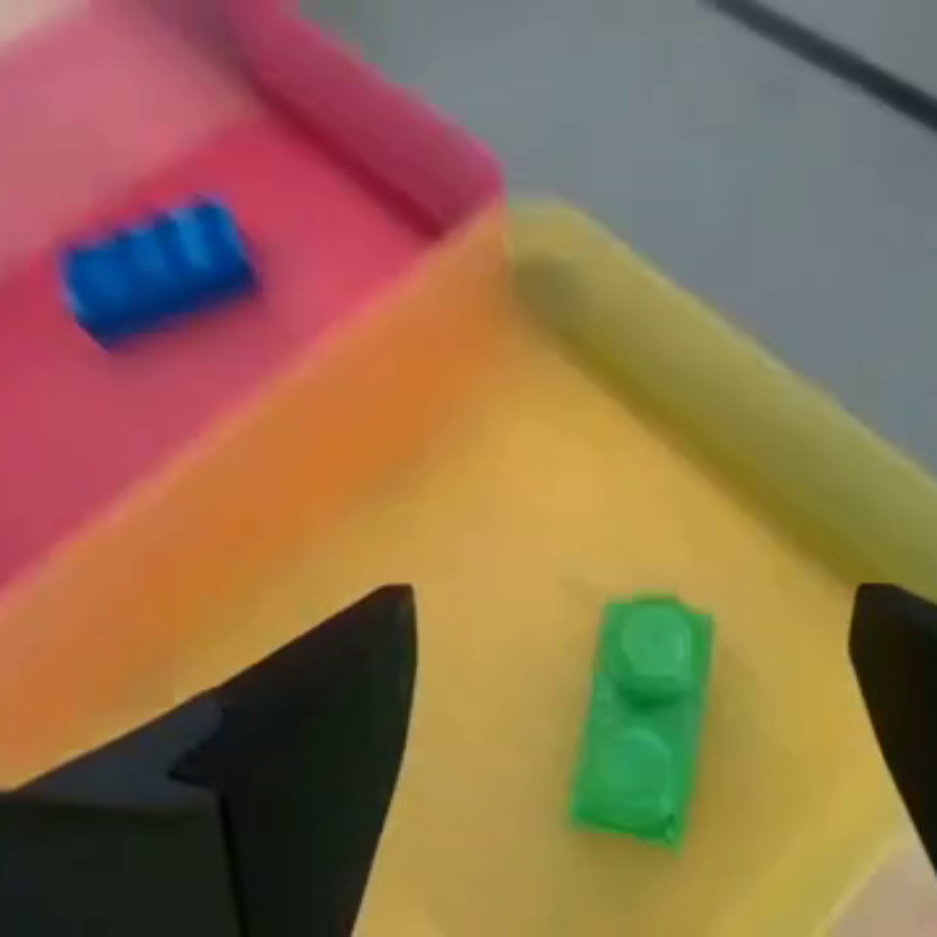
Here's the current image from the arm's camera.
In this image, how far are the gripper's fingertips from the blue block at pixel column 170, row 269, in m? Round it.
It measures 0.26 m.

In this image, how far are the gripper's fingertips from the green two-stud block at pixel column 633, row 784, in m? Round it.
It measures 0.11 m.

